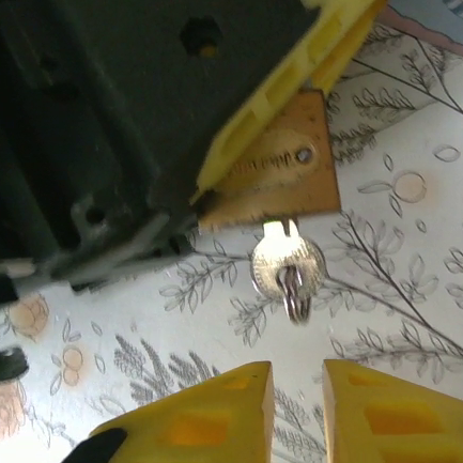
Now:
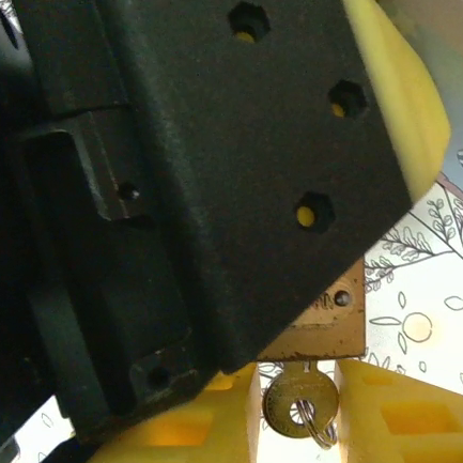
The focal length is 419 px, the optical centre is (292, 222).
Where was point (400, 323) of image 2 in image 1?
[390, 187]
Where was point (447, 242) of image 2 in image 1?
[428, 92]
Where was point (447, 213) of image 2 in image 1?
[424, 63]
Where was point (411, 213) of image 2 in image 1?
[384, 73]
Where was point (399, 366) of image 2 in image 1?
[396, 229]
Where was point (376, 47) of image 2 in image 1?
out of view
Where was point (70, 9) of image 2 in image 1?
out of view
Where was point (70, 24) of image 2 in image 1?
out of view
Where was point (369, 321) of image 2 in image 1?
[358, 191]
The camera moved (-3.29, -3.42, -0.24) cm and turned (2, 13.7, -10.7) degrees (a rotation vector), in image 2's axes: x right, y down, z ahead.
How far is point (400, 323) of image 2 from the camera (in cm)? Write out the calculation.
Same point in image 1: (390, 187)
Lens distortion: small
Without the rotation = (390, 187) rotated by (-2, -13.7, 10.7) degrees = (292, 211)
Shift in y = 211 - 323 = -112 px
Pixels from centre = 211 - 222 = -11 px
Depth = (focal length × move down - pixels from centre × move ahead) / shift = (419 × (-3.42) - (-11) × (-0.24)) / (-112) = (-1432.98 - 2.64) / (-112) = -1435.62 / (-112) = 12.8 cm
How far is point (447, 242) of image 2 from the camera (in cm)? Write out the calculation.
Same point in image 1: (428, 92)
Lens distortion: small
Without the rotation = (428, 92) rotated by (-2, -13.7, 10.7) degrees = (342, 131)
Shift in y = 131 - 242 = -111 px
Pixels from centre = 131 - 222 = -91 px
Depth = (focal length × move down - pixels from centre × move ahead) / shift = (419 × (-3.42) - (-91) × (-0.24)) / (-111) = (-1432.98 - 21.84) / (-111) = -1454.82 / (-111) = 13.1 cm
